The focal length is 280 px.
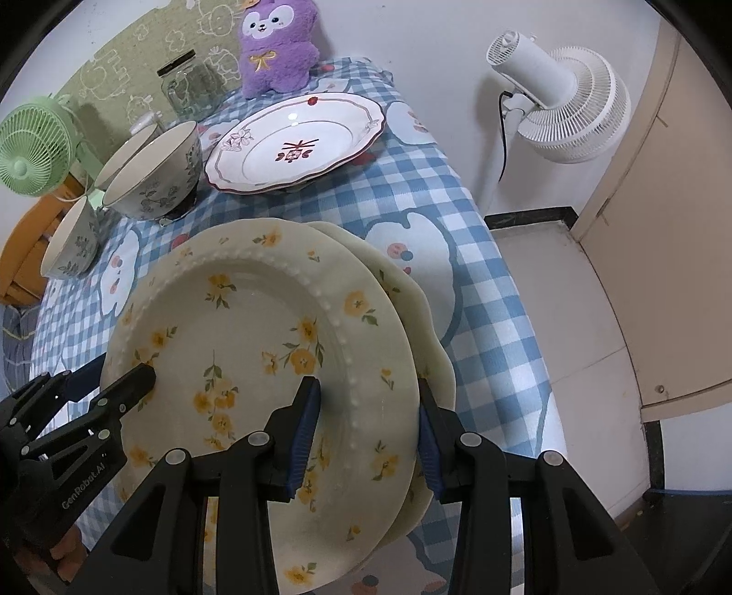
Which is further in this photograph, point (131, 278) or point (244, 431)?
point (131, 278)

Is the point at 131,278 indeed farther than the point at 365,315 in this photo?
Yes

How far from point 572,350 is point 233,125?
1145 mm

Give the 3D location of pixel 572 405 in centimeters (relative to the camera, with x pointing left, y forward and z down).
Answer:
(-72.1, 74.3, 31.6)

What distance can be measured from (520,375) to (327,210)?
0.582ft

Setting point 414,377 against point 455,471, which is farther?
point 414,377

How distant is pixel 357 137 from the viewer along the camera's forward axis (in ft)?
0.719

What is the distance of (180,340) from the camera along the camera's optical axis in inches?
5.40

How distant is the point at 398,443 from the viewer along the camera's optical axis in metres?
0.090

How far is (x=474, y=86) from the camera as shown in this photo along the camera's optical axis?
45.4 centimetres

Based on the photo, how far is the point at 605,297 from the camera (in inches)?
33.67

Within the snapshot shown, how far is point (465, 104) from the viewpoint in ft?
1.646

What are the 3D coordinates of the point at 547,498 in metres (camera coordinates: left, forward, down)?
(-0.047, 0.049, 0.047)

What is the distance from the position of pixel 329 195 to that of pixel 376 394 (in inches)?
6.74

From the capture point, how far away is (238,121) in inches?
12.22

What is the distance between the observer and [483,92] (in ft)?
1.535

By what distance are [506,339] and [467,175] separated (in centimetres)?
75.8

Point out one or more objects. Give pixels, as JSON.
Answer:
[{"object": "white fan", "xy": [563, 105]}]
